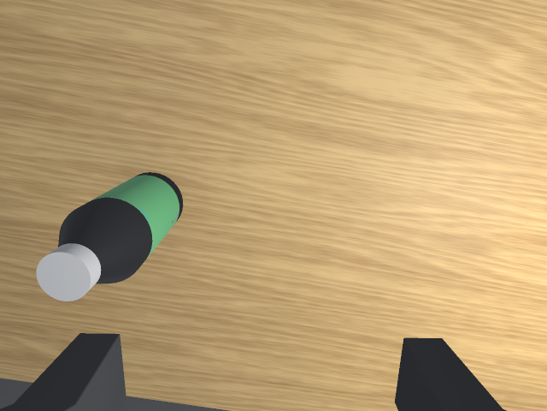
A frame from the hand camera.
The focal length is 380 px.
1. What's the planar correction from the current tool axis to the surface at column 156, row 135?
Left by 10.1 cm and up by 3.1 cm
2. how much further does the gripper need to advance to be level with the bottle @ column 110, row 236
14.2 cm
3. Is the surface at column 46, row 360 inside 80 cm of the manipulator's finger tips? (yes/no)
Yes
4. Give me the fingertip distance to the surface at column 438, row 270.
33.5 cm
